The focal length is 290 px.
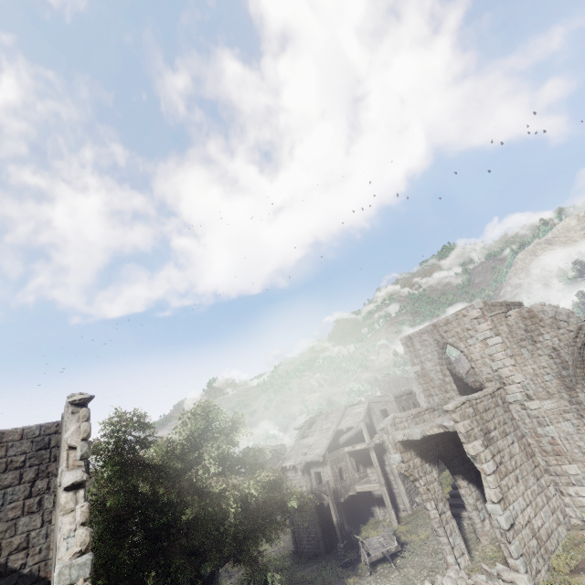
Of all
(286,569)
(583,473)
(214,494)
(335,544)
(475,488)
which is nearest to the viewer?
(214,494)

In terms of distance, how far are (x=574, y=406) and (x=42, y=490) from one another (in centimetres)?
2125

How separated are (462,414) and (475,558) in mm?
7013

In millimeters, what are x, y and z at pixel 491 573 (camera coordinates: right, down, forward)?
(7997, 11306, 11766)

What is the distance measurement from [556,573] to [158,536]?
1498cm

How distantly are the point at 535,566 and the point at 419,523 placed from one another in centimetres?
989

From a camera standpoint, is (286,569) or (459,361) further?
(459,361)

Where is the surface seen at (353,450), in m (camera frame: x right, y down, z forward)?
(4.90, 12.70, 23.56)

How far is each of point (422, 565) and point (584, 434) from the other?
1005 centimetres

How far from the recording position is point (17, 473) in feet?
28.7

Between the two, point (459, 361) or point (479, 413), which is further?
point (459, 361)

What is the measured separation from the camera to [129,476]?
456 inches

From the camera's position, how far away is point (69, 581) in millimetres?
5238

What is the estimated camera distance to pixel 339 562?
18719 mm

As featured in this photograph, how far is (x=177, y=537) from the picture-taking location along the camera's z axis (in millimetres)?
10773

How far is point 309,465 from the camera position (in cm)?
2342

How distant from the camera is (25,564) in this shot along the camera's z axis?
26.3ft

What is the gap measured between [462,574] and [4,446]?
685 inches

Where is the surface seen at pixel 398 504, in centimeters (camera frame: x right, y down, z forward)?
(826, 1641, 2269)

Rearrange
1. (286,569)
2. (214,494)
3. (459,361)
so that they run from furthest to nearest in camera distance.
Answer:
(459,361), (286,569), (214,494)

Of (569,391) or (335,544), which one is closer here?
(569,391)

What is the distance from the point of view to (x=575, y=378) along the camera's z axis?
13.5 meters

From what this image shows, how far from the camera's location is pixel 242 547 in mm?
12898
